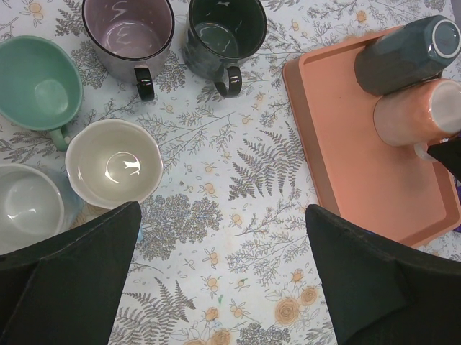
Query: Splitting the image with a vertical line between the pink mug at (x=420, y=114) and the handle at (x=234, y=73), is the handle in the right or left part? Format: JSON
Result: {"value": "left"}
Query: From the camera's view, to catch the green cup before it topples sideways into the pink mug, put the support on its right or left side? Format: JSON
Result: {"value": "right"}
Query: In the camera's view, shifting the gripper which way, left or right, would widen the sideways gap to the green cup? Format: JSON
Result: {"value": "right"}
